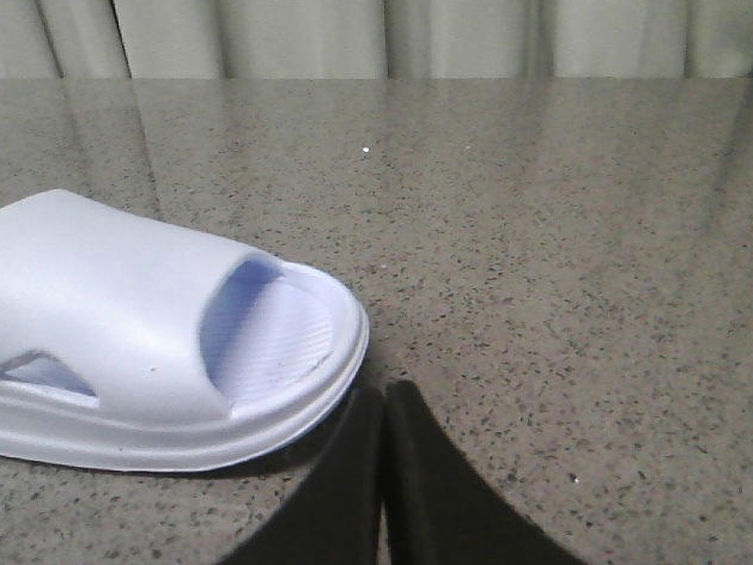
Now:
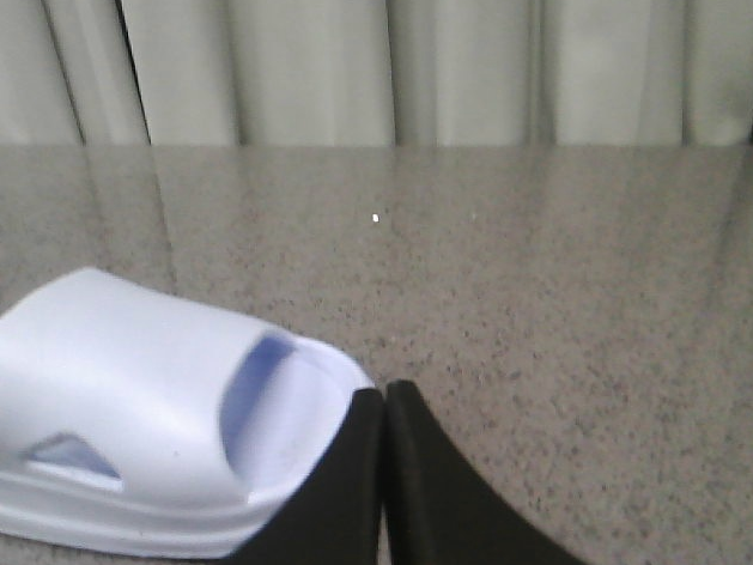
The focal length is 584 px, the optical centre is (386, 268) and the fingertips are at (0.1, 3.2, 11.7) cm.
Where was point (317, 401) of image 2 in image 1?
[305, 323]
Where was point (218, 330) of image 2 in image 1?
[197, 252]
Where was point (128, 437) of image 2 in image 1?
[102, 354]
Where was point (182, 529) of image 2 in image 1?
[163, 445]
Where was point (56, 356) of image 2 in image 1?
[23, 273]
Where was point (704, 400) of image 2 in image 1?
[701, 321]
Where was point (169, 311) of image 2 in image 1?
[145, 232]
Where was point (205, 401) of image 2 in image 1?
[184, 320]
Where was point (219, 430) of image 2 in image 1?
[200, 348]
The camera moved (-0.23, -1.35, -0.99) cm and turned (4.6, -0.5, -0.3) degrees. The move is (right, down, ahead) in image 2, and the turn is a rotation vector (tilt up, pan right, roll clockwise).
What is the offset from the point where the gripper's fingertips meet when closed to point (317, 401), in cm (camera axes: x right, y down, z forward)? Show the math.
Same point in image 1: (305, 323)
Lens distortion: small
Corrected for the turn = (305, 323) rotated by (-4.6, 0.5, 0.3) degrees = (309, 370)
Parallax in y = 370 - 401 = -31 px
Pixels from centre = 370 - 268 = 102 px
Depth = (focal length * move down - pixels from centre * move ahead) / parallax = (584 * (-1.35) - 102 * (-0.99)) / (-31) = (-788.4 - (-100.98)) / (-31) = -687.42 / (-31) = 22.2 cm
Right of the camera = (x - centre x) * depth / focal length = (317 - 386) * 22.2 / 584 = -2.6 cm
Down from the camera = (y - centre y) * depth / focal length = (401 - 268) * 22.2 / 584 = 5.1 cm
From the fingertips = (right, down, depth) - fingertips = (-2.6, 5.1, 22.2) - (0.1, 3.2, 11.7) = (-2.7, 1.9, 10.5) cm
Between the fingers? no
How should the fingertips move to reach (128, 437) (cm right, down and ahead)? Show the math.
Same point in image 1: (102, 354)
Lens distortion: small
Corrected for the turn = (102, 354) rotated by (-4.6, 0.5, 0.3) degrees = (103, 401)
Parallax in y = 401 - 437 = -36 px
Pixels from centre = 401 - 268 = 133 px
Depth = (focal length * move down - pixels from centre * move ahead) / parallax = (584 * (-1.35) - 133 * (-0.99)) / (-36) = (-788.4 - (-131.67)) / (-36) = -656.73 / (-36) = 18.2 cm
Right of the camera: about -7.9 cm
Down from the camera: about 5.2 cm
From the fingertips = (right, down, depth) - fingertips = (-7.9, 5.2, 18.2) - (0.1, 3.2, 11.7) = (-8.0, 2.0, 6.5) cm
Between the fingers? no
